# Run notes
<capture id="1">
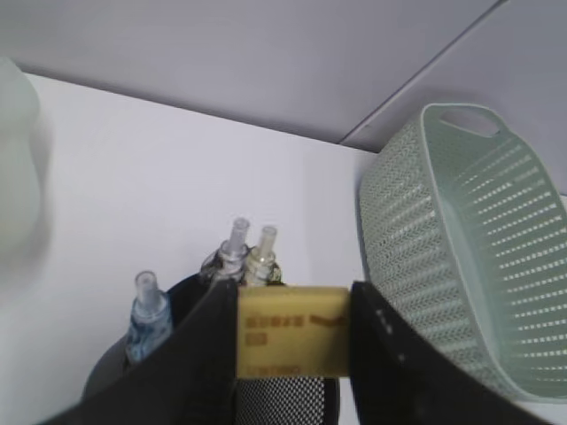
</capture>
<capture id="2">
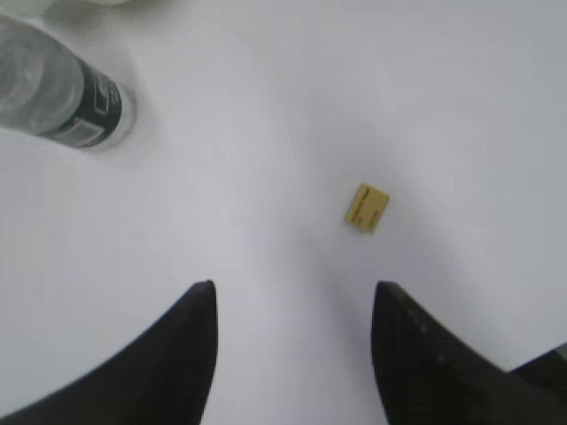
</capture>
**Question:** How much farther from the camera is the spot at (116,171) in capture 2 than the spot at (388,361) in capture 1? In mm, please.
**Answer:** 246mm

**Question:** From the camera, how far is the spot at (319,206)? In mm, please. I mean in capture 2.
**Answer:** ~320mm

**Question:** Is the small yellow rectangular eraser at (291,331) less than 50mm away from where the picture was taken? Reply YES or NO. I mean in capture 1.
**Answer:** NO

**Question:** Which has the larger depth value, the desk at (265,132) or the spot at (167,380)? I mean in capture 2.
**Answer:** The desk at (265,132)

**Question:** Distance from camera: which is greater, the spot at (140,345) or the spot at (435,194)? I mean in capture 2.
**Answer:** The spot at (435,194)

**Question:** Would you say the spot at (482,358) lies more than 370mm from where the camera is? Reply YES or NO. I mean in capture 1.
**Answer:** NO

